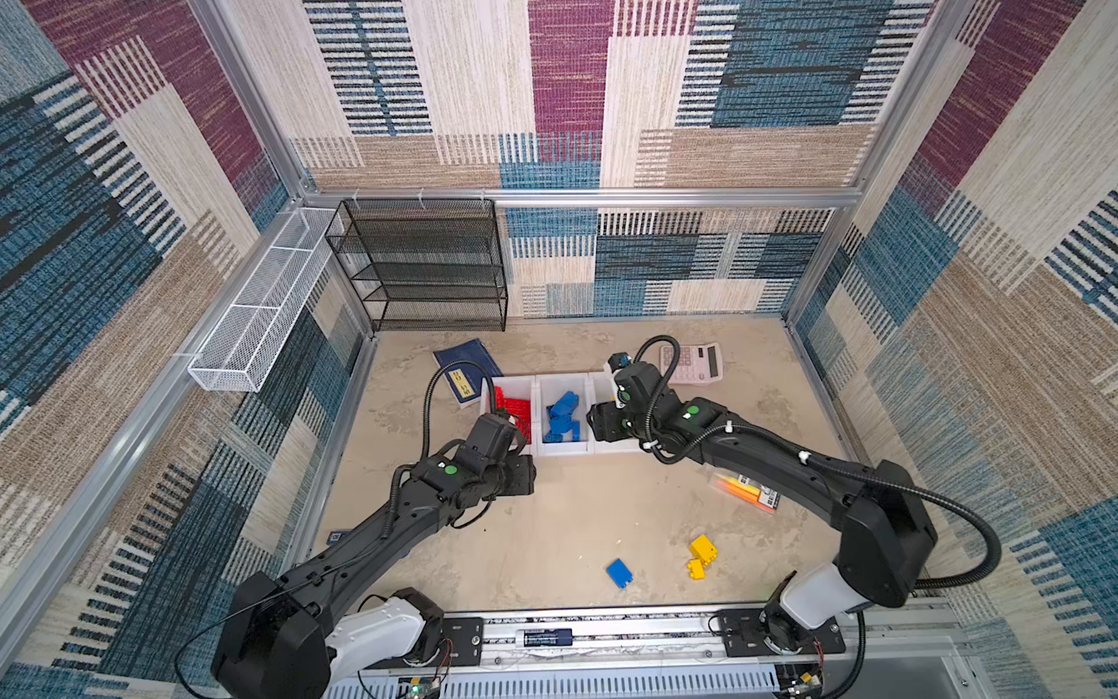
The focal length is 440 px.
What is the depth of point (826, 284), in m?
1.113
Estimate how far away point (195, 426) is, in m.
0.684
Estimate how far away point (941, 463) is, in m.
0.781
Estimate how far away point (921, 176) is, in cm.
80.5
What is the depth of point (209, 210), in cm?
71.8
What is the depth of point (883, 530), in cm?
43.1
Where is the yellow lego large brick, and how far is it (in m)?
(706, 551), 0.815 m
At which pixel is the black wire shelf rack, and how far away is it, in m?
(416, 263), 1.114 m
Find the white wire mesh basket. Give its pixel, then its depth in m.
(236, 355), 0.710 m
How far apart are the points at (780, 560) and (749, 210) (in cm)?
75.1
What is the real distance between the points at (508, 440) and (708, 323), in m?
0.780
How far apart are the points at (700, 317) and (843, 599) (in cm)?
82.2
